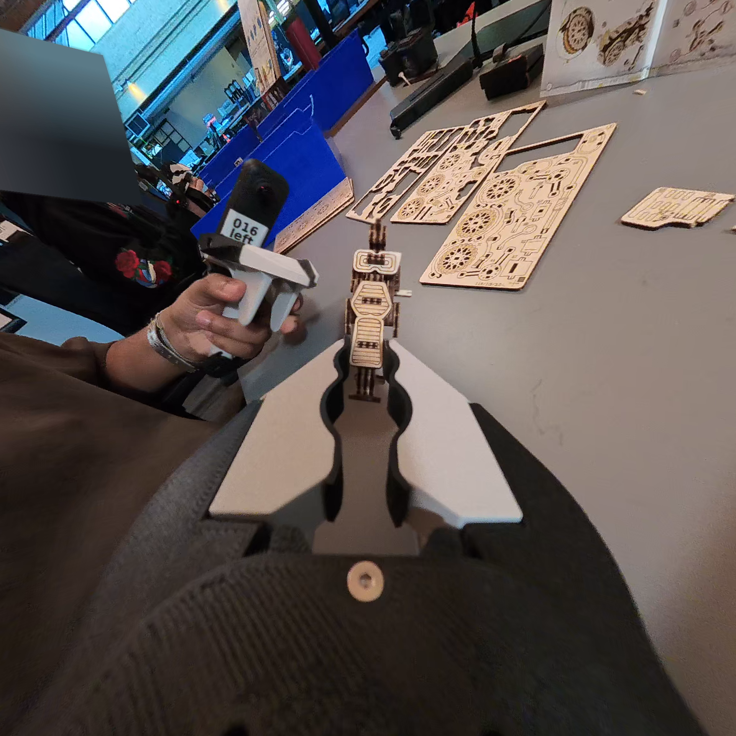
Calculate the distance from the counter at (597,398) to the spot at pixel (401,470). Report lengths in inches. 5.1in
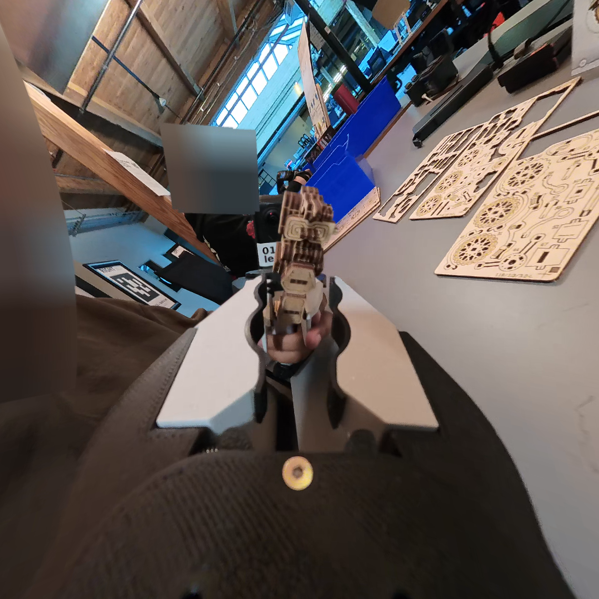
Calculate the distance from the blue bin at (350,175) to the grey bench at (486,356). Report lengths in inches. 18.1in
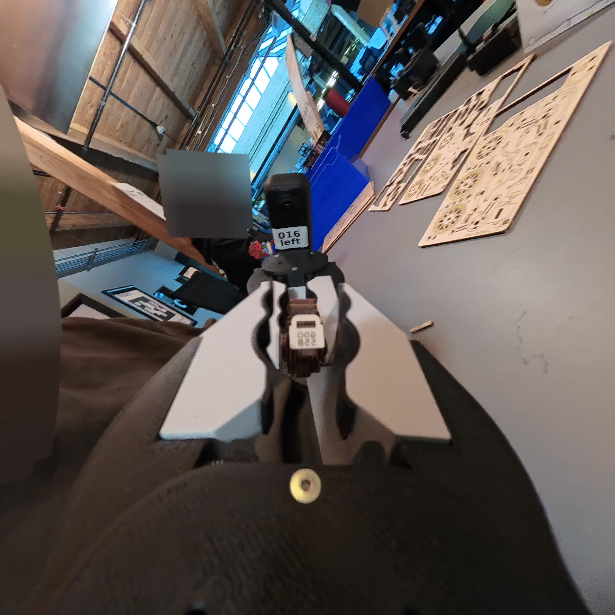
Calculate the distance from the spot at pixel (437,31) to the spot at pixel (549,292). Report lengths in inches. 115.4in
